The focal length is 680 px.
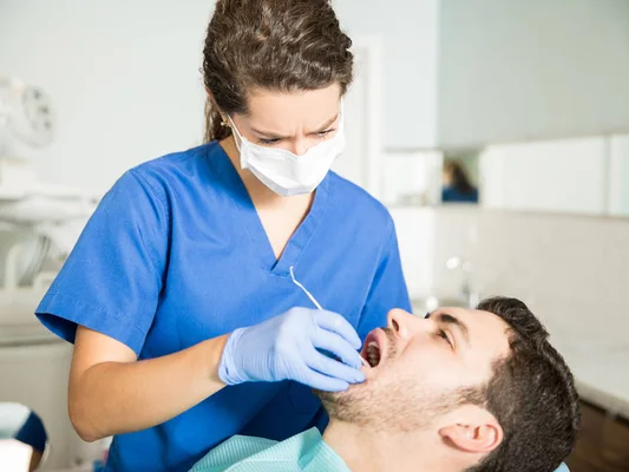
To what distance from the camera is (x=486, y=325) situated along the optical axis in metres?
1.29

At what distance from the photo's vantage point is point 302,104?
3.58 ft

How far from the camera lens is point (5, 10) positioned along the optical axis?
3160 millimetres

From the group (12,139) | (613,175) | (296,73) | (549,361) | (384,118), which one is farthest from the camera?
(384,118)

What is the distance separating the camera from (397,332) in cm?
127

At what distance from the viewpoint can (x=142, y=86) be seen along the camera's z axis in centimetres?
342

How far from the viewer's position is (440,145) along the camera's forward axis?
150 inches

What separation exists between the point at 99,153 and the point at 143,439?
7.79ft

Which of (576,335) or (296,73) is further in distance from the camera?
(576,335)

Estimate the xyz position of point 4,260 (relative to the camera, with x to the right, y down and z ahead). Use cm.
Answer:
(-146, 11, 318)

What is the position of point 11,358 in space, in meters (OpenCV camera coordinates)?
(-1.14, 0.46, 2.54)

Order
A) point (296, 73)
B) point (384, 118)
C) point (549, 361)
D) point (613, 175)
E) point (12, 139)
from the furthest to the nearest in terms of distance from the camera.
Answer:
point (384, 118) > point (12, 139) > point (613, 175) > point (549, 361) > point (296, 73)

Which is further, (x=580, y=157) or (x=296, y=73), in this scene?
(x=580, y=157)

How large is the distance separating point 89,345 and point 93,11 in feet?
8.63

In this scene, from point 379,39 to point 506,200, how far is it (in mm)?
1237

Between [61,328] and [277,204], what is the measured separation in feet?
1.51

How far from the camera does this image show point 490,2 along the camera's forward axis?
3.26 meters

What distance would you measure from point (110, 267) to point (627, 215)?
1884 millimetres

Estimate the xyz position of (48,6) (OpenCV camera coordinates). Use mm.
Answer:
(-1267, -1095, 3224)

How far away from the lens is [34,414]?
2.11 metres

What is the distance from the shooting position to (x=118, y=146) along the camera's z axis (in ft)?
11.2

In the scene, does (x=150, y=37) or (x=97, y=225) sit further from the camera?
(x=150, y=37)

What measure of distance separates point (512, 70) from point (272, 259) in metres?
2.19
